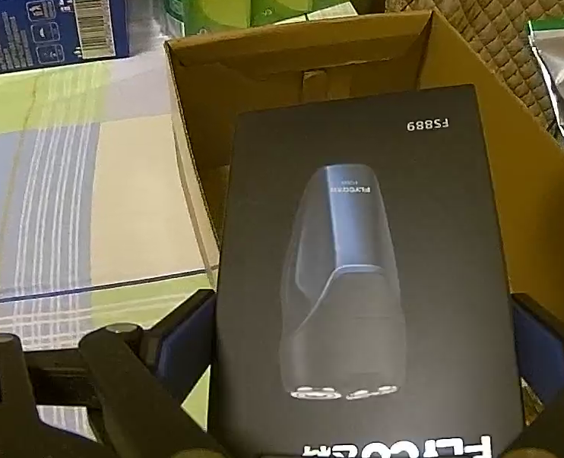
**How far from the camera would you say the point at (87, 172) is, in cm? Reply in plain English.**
I'd say 44.1cm.

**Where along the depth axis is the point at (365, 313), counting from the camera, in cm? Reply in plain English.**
Around 12.7cm.

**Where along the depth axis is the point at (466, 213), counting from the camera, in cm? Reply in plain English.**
That's 13.4cm.

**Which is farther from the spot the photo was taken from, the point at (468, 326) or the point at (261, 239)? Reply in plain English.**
the point at (261, 239)

